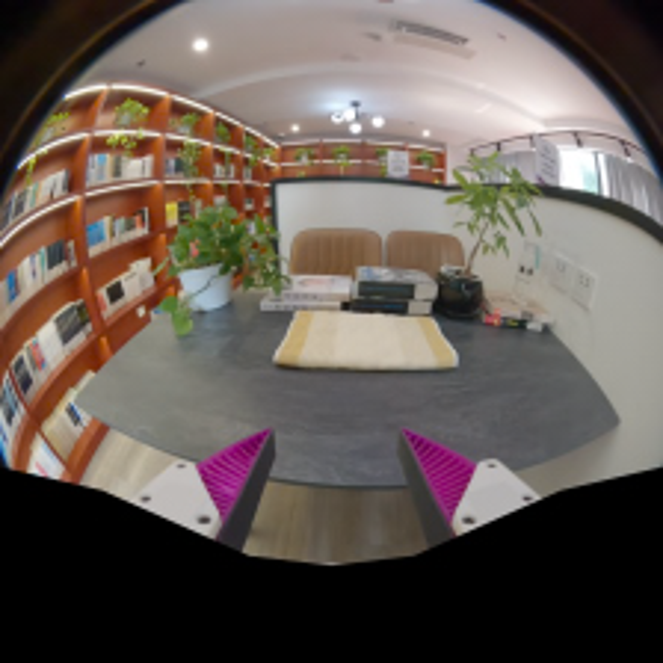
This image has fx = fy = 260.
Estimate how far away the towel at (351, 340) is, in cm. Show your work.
Actual span ~ 33.3 cm
Edge pixels: (285, 340), (445, 340)
Span in the image = 445 - 285 = 160 px
Distance from the camera = focal length * actual span / span in the image = 260 * 33.3 / 160 = 54.1 cm
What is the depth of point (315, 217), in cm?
158.6
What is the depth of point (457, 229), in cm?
133.0
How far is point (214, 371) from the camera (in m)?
0.449
